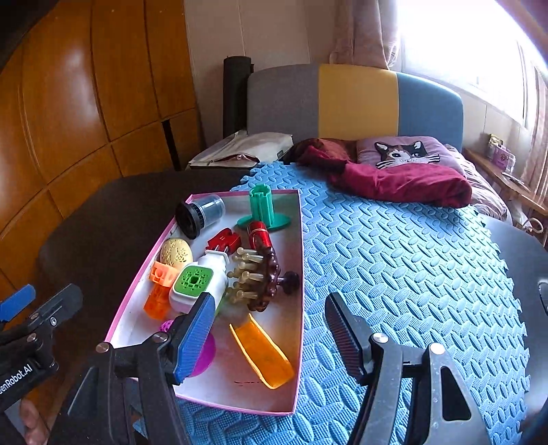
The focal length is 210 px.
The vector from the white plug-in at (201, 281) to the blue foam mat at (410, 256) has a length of 0.265 m.
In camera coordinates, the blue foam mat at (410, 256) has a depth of 0.243 m.
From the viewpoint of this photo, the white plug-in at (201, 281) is 0.187 m away.
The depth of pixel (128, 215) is 0.436 m.
